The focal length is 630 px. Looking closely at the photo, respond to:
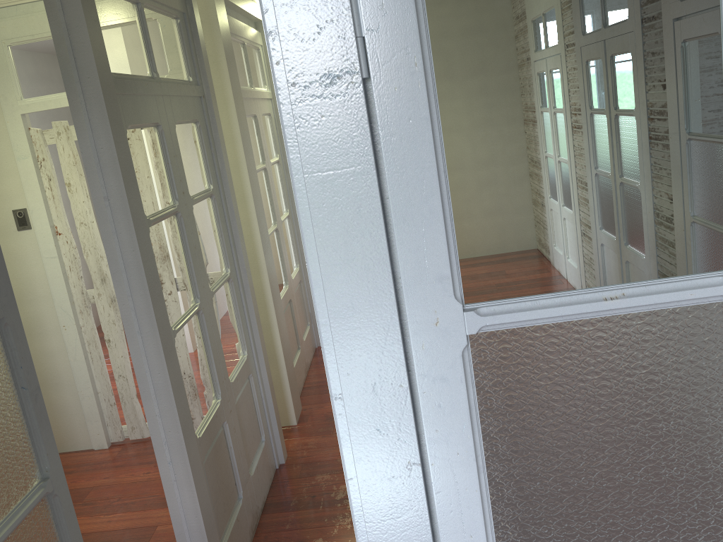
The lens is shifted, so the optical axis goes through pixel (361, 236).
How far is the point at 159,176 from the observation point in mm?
3754

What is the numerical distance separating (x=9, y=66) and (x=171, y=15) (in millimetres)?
1358

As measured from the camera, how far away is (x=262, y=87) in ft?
15.7

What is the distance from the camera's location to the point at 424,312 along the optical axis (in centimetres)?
85

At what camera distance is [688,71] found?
782 mm

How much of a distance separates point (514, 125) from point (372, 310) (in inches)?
12.1

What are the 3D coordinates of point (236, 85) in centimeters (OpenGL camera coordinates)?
(-74, 90, -372)

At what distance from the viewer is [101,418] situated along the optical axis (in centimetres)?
407

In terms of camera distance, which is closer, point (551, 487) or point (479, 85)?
point (479, 85)

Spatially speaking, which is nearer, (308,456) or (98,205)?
(98,205)

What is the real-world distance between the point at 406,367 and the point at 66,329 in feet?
12.0

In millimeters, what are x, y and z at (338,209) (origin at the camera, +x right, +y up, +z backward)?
(-30, 34, -817)

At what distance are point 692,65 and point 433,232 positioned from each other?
15.0 inches

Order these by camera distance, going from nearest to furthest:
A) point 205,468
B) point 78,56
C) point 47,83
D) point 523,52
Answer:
point 523,52, point 78,56, point 205,468, point 47,83

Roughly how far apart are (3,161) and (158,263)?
43.0 inches

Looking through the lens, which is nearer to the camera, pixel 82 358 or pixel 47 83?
pixel 82 358

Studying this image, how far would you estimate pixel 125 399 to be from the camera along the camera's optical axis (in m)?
4.08

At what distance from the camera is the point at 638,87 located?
31.1 inches

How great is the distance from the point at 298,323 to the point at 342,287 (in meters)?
3.93

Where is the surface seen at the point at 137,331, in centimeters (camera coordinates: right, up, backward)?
(-78, -33, -216)

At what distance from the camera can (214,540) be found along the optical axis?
2388mm

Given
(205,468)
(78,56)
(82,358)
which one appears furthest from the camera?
(82,358)

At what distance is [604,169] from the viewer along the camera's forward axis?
2.67 ft
